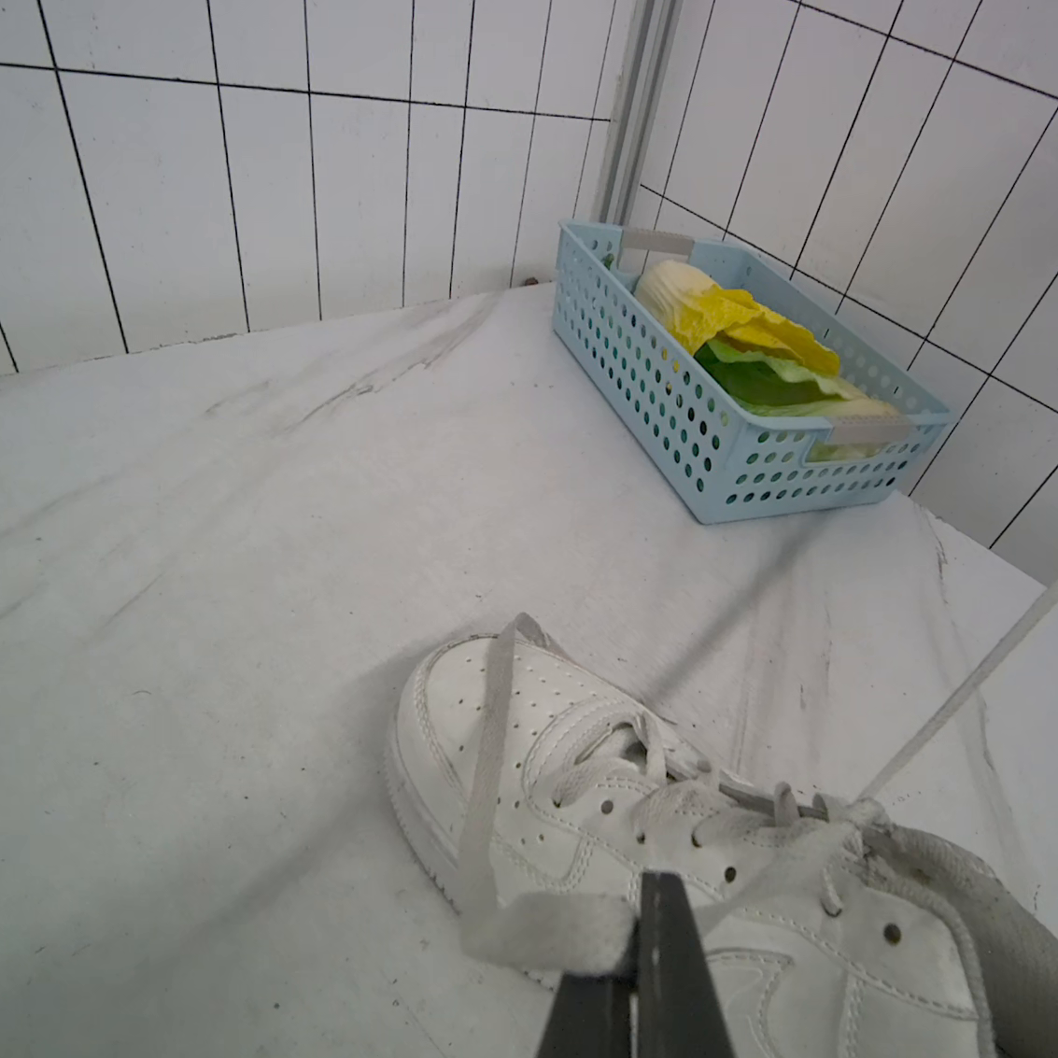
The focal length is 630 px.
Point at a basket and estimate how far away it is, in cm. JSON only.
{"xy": [745, 467], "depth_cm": 37.8}
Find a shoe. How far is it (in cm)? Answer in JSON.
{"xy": [876, 945], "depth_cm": 13.9}
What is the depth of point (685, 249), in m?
0.559
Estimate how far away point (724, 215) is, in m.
0.590
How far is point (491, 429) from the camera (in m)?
0.415
